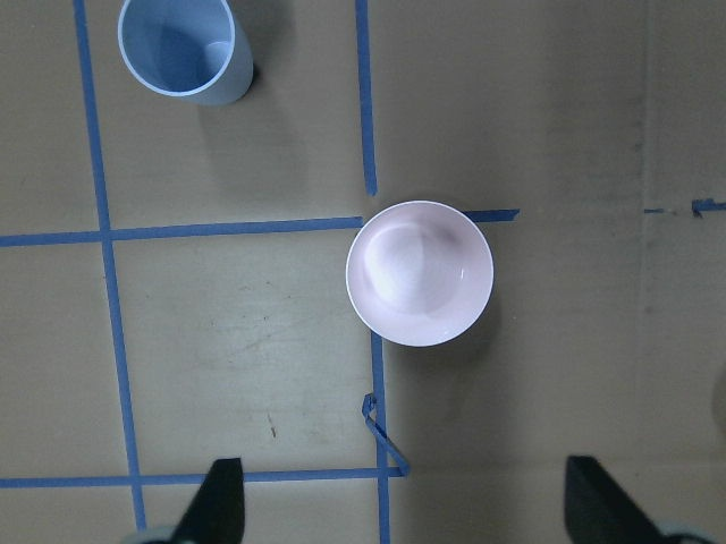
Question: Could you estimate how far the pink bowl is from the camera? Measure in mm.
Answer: 468

